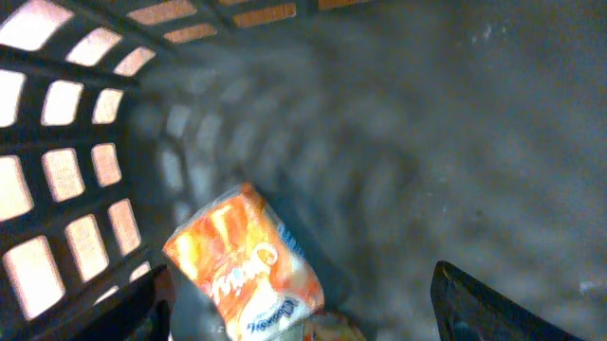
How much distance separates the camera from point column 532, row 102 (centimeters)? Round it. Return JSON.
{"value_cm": 16}
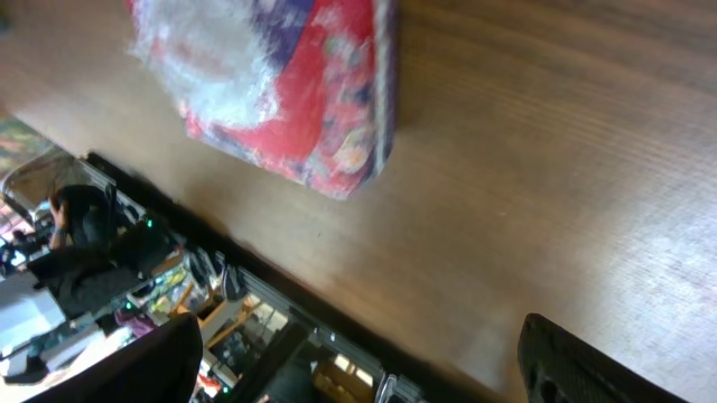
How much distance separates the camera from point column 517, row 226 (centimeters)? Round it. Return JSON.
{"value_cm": 19}
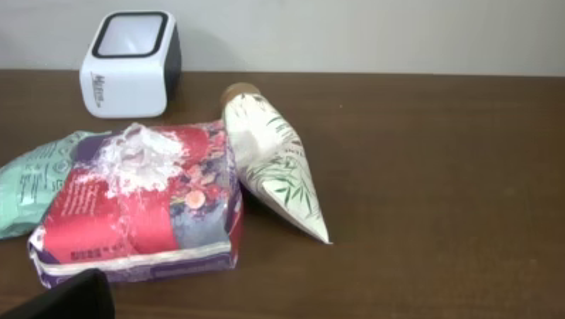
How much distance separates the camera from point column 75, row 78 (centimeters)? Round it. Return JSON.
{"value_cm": 65}
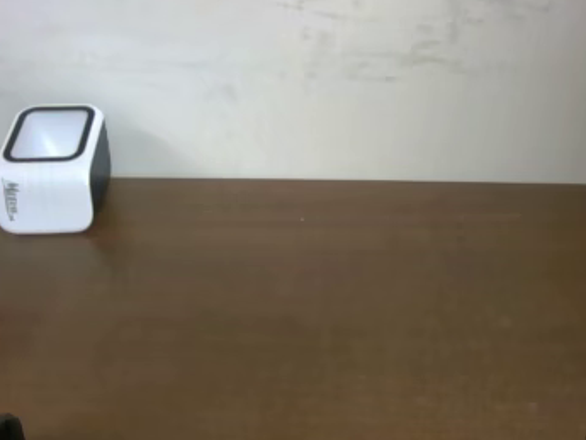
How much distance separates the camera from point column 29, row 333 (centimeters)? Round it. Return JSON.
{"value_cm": 39}
